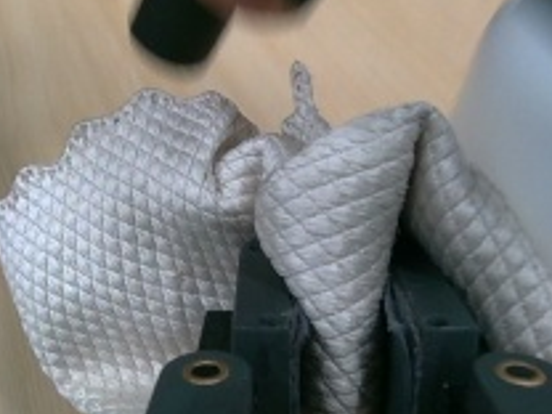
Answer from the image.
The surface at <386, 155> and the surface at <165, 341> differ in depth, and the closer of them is the surface at <386, 155>.
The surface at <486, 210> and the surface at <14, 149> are 20.8 centimetres apart.
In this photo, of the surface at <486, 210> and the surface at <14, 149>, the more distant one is the surface at <14, 149>.
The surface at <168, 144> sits 9.9 centimetres from the camera.
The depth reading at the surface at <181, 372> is 6.8 centimetres.
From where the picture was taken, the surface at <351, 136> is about 8.2 centimetres away.
